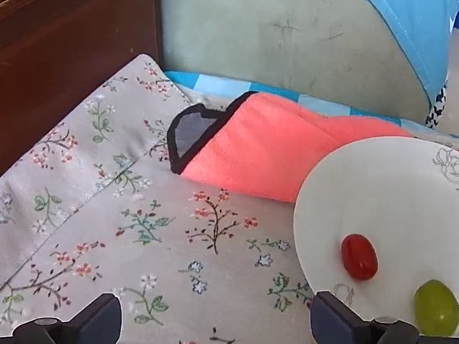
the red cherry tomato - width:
2 centimetres
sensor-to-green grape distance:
22 centimetres
